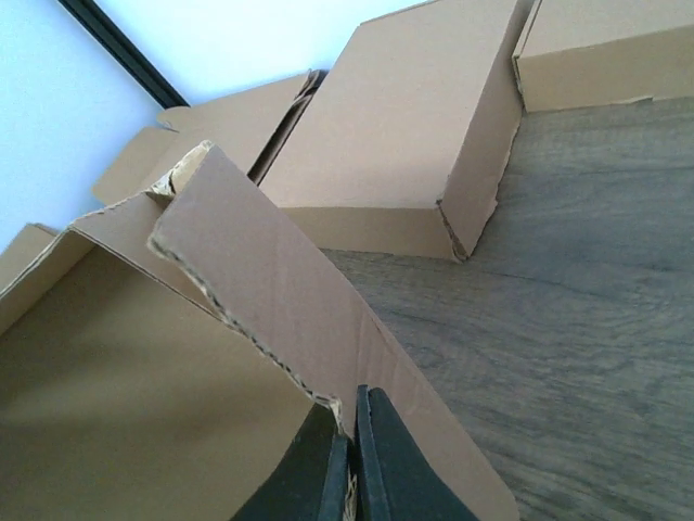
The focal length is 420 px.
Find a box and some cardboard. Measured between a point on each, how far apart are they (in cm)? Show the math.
Box: at (392, 163), depth ≈ 30.7 cm
Cardboard: at (587, 53), depth ≈ 29.7 cm
Offset across the image ≈ 15.7 cm
Depth offset = 30.7 − 29.7 = 1.0 cm
Straight-line distance = √(offset across the image² + depth offset²) = √(15.7² + 1.0²) = 15.7 cm
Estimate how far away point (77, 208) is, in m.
0.67
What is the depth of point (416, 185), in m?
0.28
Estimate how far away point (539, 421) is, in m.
0.23
